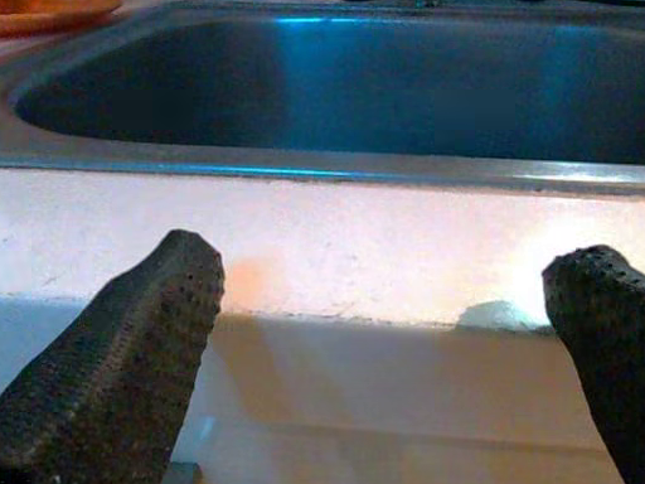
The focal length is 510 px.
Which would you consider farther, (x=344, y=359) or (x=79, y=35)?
(x=79, y=35)

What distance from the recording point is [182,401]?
0.273ft

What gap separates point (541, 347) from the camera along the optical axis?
0.351ft

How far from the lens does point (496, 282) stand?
0.12 m

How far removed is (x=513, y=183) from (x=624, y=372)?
9.5 cm

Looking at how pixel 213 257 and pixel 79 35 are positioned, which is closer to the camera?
pixel 213 257

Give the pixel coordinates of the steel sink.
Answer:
(379, 85)

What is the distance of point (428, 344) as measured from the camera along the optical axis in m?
0.11

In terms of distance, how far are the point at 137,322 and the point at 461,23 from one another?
48.7 centimetres

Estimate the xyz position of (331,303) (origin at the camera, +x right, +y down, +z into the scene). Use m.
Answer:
(0.002, 0.014, 0.119)

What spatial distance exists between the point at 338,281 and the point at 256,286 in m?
0.02

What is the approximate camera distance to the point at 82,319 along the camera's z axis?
0.07 m

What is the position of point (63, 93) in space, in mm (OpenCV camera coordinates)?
(-162, -93, 320)

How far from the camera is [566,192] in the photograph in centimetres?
15.9

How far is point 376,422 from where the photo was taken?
5.06 inches

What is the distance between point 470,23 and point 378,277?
43.0cm

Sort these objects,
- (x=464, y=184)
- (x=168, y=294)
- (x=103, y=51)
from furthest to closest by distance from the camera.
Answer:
(x=103, y=51)
(x=464, y=184)
(x=168, y=294)

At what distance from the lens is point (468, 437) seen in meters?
0.12

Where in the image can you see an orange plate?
[27,6]
